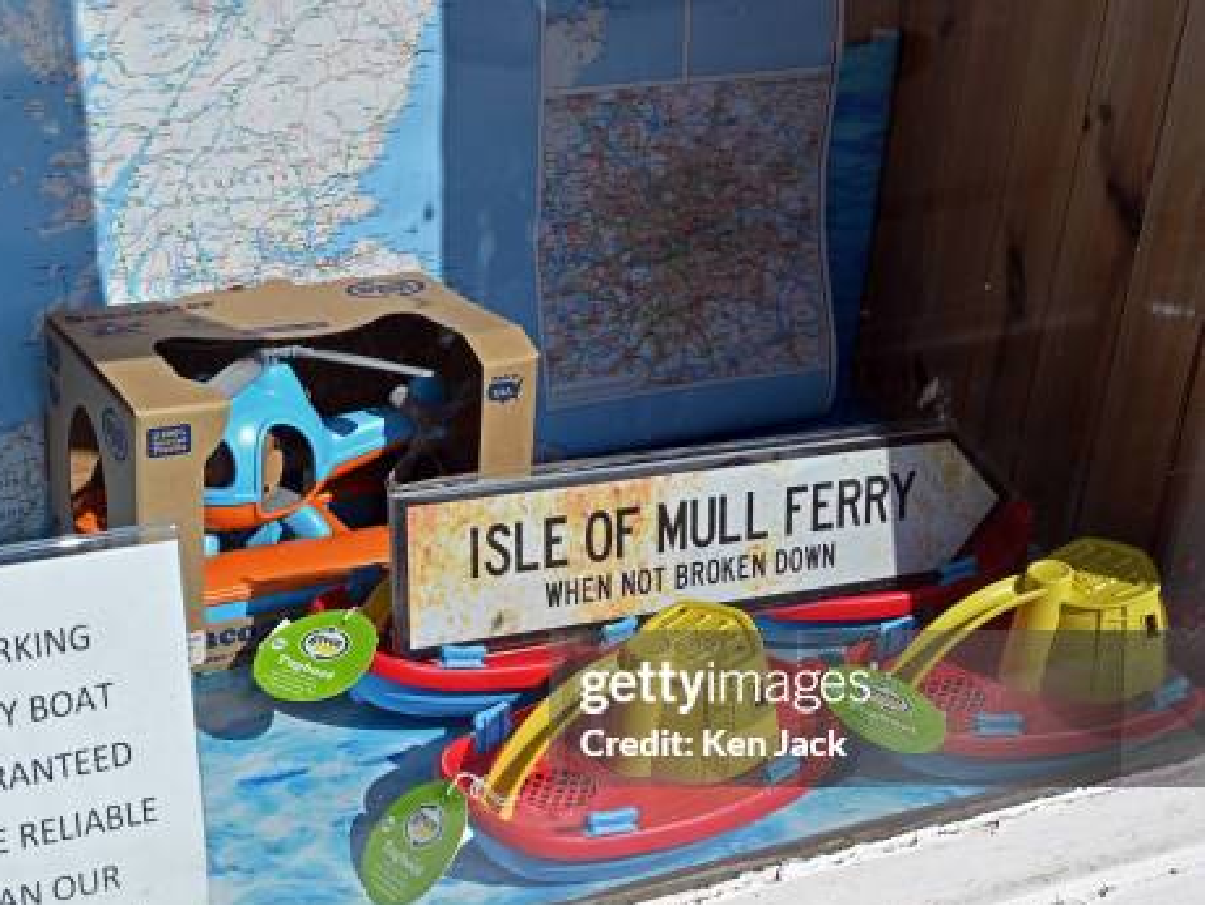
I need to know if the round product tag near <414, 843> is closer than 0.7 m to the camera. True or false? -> false
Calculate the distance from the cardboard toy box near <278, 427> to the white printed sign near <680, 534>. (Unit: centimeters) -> Around 27 cm, point to point.
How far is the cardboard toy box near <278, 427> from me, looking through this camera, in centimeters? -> Its depth is about 161 cm.
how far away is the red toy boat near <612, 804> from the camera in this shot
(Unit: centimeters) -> Depth: 136 cm.
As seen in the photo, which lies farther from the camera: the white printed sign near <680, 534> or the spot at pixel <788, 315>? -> Looks like the spot at pixel <788, 315>.
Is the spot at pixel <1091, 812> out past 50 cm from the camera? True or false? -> true
